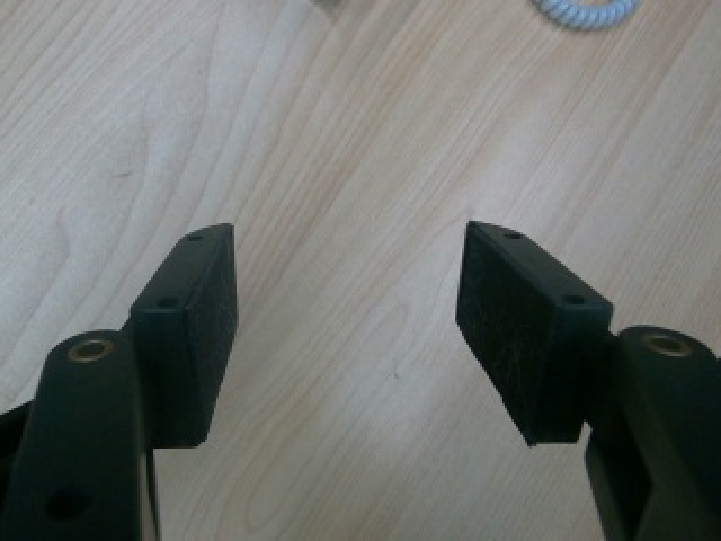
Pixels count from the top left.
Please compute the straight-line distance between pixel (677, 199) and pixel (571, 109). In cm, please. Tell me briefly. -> Looks like 6.1 cm.
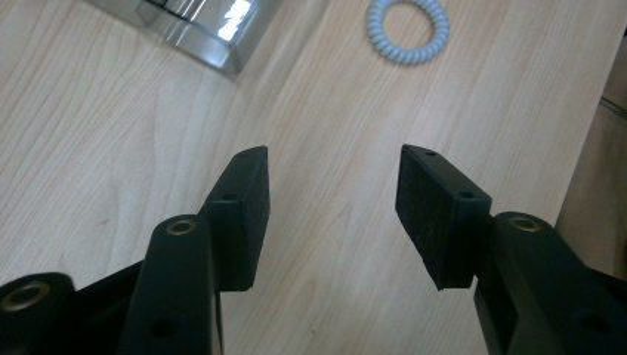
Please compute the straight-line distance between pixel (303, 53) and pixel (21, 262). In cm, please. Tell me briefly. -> Looks like 20.0 cm.
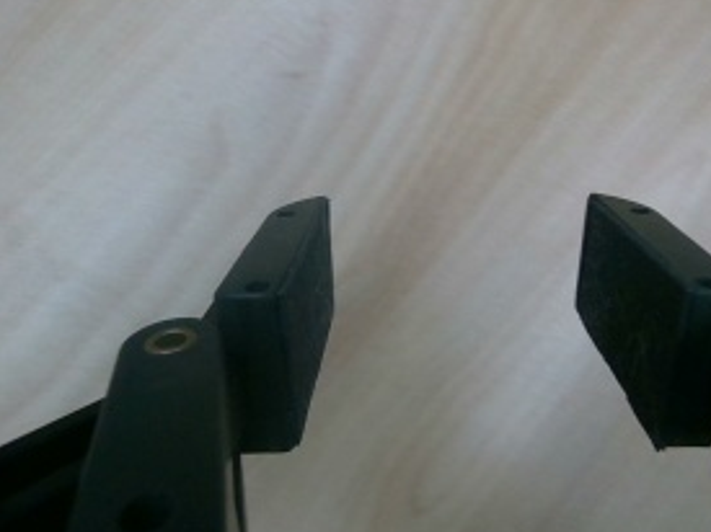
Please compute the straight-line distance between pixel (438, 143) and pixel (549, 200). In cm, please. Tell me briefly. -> Looks like 4.1 cm.
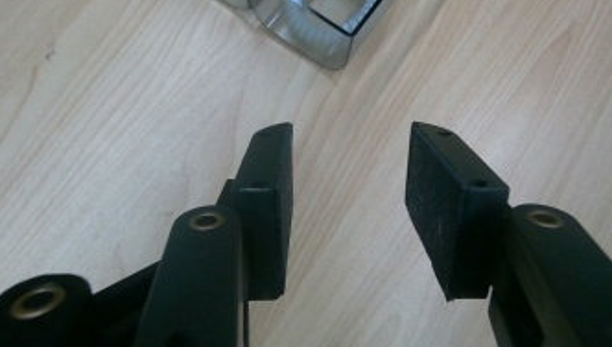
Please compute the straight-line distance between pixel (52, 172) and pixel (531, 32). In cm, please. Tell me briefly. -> Looks like 27.4 cm.
